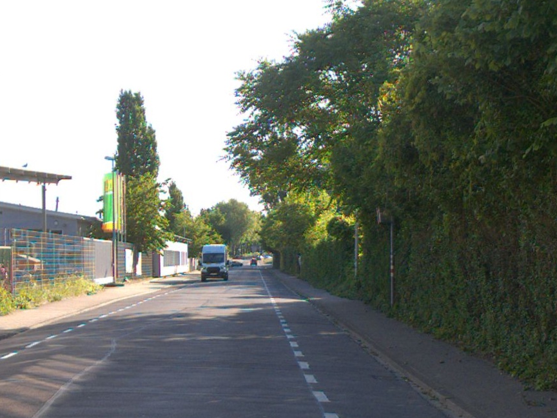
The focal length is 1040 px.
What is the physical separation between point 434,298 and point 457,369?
8656 mm

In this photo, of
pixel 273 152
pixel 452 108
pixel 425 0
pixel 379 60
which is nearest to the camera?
pixel 425 0

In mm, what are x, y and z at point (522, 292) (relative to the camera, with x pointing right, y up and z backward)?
(3586, -1172, -15257)

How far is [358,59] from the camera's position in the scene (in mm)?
29686

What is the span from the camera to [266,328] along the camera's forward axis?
2193cm

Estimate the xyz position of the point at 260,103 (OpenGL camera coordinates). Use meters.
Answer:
(-0.60, 3.26, -34.17)

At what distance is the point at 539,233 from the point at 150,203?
207 ft

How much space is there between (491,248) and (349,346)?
3.21 metres

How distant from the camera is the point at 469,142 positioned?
12.1 meters

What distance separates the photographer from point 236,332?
797 inches

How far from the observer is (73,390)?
37.7ft

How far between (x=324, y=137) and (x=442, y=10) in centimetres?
2095

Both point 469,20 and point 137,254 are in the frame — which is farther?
point 137,254

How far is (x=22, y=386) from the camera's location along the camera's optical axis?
1214 centimetres

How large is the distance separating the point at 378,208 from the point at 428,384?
1694 cm

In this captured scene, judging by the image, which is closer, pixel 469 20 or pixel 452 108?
pixel 469 20

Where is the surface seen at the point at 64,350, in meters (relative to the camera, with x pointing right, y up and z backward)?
(-3.52, -2.22, -17.03)

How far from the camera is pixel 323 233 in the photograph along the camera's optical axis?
60.1 m

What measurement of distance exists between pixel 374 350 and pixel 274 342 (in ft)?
5.92

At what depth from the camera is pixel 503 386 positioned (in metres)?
12.2

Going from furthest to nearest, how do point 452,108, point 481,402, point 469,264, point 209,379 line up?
point 469,264, point 452,108, point 209,379, point 481,402

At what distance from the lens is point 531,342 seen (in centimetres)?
1450
